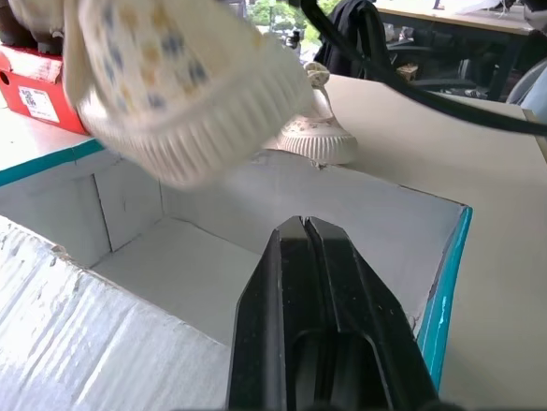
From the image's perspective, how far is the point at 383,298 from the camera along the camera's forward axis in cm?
6.5

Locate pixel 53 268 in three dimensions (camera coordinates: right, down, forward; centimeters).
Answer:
(-7.3, 2.1, 12.2)

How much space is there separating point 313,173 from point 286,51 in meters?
0.082

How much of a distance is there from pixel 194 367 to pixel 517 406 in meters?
0.189

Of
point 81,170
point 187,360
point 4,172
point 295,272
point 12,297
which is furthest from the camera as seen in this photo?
point 81,170

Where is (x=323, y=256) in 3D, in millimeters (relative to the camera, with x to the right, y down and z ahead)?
(10, 10, 71)

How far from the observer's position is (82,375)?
4.23 inches

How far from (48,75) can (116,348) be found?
383mm

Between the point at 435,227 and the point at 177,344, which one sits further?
the point at 435,227

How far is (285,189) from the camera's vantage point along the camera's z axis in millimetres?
225

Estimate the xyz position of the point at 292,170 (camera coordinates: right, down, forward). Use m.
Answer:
(0.011, -0.020, 0.218)

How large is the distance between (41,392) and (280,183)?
15.4cm

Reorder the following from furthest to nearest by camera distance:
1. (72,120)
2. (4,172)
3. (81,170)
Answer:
(72,120), (81,170), (4,172)

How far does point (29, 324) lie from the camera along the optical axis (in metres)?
0.119

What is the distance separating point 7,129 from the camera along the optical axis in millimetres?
422

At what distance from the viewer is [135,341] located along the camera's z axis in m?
0.105

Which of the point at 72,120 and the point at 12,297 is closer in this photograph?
the point at 12,297

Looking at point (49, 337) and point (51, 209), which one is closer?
point (49, 337)

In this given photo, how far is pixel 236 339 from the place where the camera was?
64 millimetres

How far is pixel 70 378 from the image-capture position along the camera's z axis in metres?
0.109

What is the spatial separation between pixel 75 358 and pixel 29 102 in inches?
16.99

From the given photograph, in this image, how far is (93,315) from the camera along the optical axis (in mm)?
111

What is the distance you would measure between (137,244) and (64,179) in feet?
0.245
